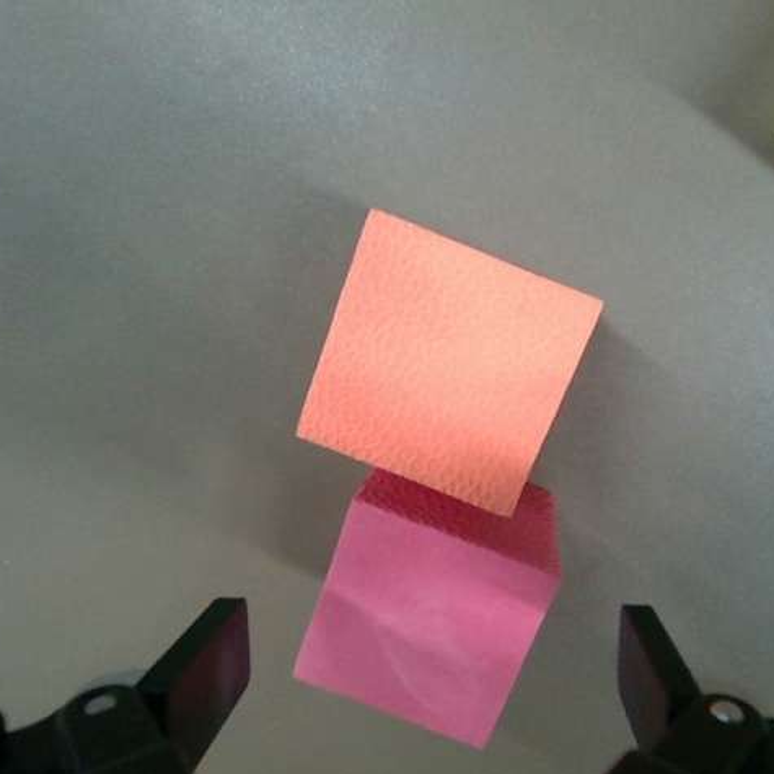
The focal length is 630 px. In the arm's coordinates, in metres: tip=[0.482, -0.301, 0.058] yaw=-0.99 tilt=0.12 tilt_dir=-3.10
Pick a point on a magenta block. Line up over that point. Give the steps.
Magenta block: pixel (429, 626)
Spot straight below the gripper: (438, 620)
Gap right in the picture ≈ -0.002 m
Gap up in the picture ≈ -0.002 m
Picture right, in the arm's axes = (cos(yaw), sin(yaw)) = (cos(-0.99), sin(-0.99)) = (0.549, -0.836)
Picture up, in the arm's axes = (-sin(yaw), cos(yaw)) = (0.836, 0.549)
Move = gap right × picture right + gap up × picture up = -0.002 × (0.549, -0.836) + (-0.002) × (0.836, 0.549) = (-0.003, 0.001) m
Target = tip + move = (0.482, -0.301) + (-0.003, 0.001) = (0.479, -0.300) m
Distance to move = √((-0.003)² + 0.001²) = 0.003 m
Already lined up (within 0.02 m)? 0.003 < 0.02, so yes
